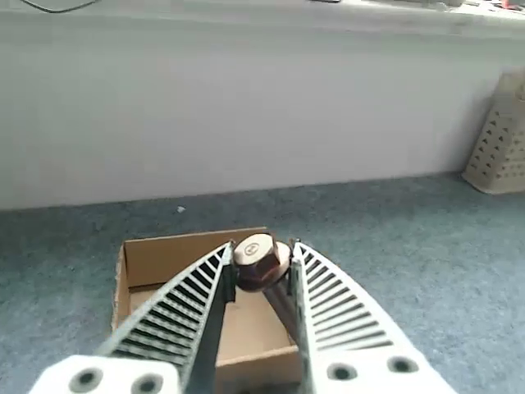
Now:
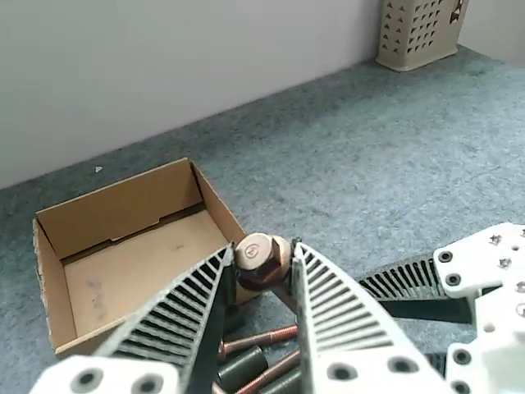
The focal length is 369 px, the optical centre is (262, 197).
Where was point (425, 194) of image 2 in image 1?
[487, 327]
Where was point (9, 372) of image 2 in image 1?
hidden
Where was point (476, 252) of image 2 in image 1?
out of view
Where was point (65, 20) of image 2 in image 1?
[198, 83]
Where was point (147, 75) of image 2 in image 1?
[247, 140]
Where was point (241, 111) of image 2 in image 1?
[319, 189]
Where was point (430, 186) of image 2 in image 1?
[494, 321]
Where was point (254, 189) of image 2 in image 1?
hidden
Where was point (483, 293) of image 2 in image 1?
out of view
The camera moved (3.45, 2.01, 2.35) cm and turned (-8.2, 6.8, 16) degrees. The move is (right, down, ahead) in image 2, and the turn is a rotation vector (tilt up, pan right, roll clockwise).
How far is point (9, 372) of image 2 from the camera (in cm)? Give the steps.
Same point in image 1: hidden, so can't triangulate
Estimated depth: about 28.1 cm
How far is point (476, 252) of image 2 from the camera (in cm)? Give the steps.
Same point in image 1: out of view, so can't triangulate
Estimated depth: about 14.2 cm
